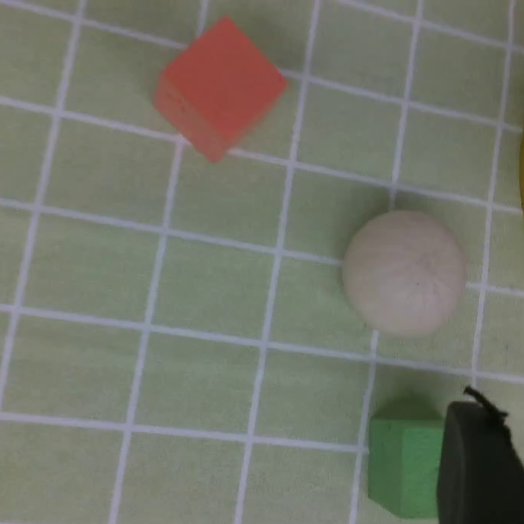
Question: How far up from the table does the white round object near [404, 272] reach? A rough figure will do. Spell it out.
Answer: four centimetres

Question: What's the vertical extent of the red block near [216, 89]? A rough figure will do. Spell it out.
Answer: four centimetres

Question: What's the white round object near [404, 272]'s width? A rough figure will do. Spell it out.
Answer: five centimetres

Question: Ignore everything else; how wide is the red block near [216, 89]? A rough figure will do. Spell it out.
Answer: four centimetres

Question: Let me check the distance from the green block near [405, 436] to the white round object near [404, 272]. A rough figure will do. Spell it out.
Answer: six centimetres

